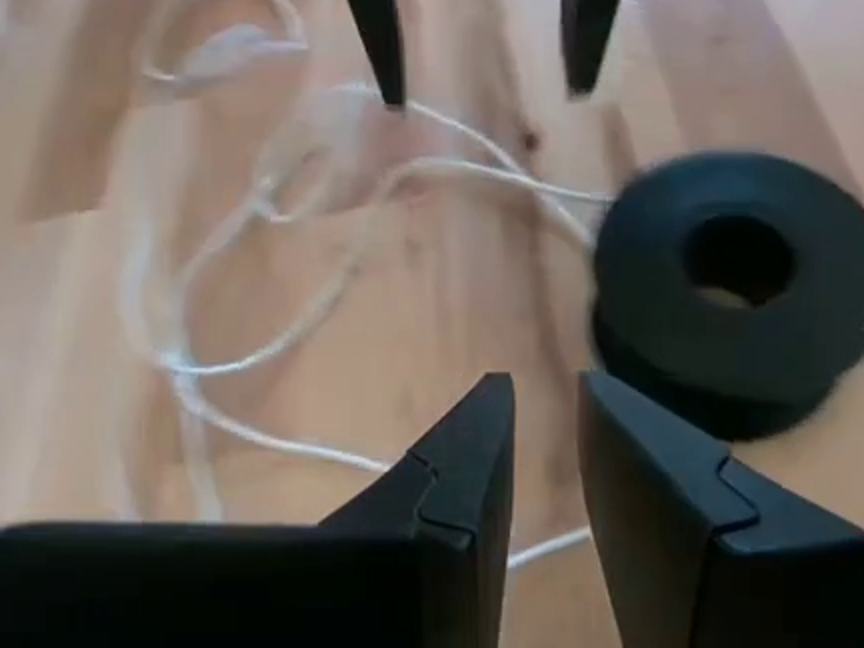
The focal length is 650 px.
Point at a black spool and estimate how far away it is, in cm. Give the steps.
Pixel: (745, 255)
Edge pixels: (610, 208), (856, 361)
Span in the image = √((856 − 610)² + (361 − 208)²) = 290 px
True span ≈ 6.8 cm
Distance = focal length × true span / span in the image = 650 × 6.8 / 290 = 15.2 cm
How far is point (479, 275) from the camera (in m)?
0.22
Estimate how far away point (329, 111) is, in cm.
26.6
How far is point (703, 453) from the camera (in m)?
0.07
